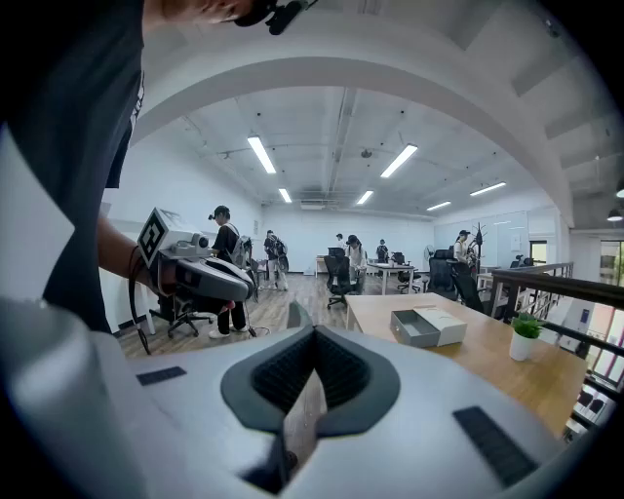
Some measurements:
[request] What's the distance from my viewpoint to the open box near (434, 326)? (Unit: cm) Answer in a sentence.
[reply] Relative to the camera, the open box near (434, 326) sits at a depth of 46.3 cm.
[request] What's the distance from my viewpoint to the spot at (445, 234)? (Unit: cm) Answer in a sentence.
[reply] Relative to the camera, the spot at (445, 234) sits at a depth of 528.3 cm.
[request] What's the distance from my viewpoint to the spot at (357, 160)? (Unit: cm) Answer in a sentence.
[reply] Relative to the camera, the spot at (357, 160) sits at a depth of 352.6 cm.
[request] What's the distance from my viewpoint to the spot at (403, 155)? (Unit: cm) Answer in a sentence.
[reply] Relative to the camera, the spot at (403, 155) sits at a depth of 211.2 cm.
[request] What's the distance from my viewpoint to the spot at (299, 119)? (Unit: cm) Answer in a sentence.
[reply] Relative to the camera, the spot at (299, 119) sits at a depth of 210.7 cm.
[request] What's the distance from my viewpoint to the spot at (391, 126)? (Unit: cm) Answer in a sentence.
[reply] Relative to the camera, the spot at (391, 126) sits at a depth of 223.8 cm.
